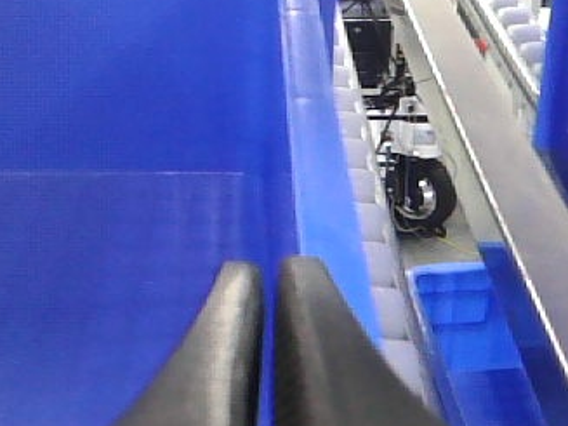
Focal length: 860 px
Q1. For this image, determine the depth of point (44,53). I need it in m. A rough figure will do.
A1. 0.46 m

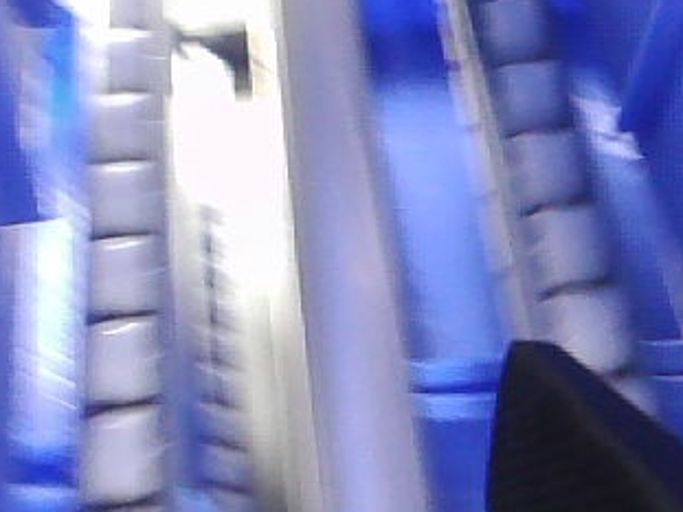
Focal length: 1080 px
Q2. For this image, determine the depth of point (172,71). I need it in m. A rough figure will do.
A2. 0.48 m

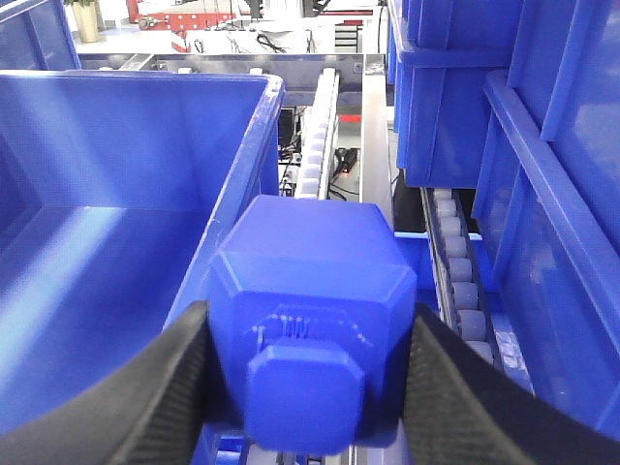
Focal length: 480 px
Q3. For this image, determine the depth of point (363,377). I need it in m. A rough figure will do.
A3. 0.09 m

